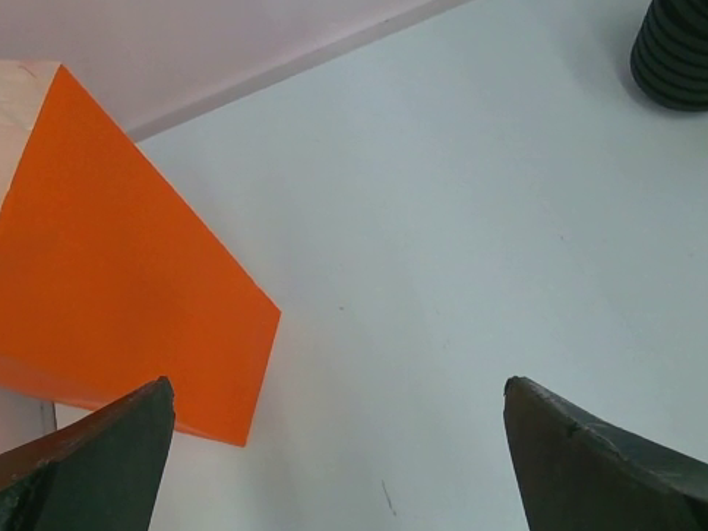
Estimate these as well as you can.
Prompt: How far apart are the jaw tips and the orange bag seen at x=43, y=266?
1: 23 cm 2: 14 cm
Response: 2: 14 cm

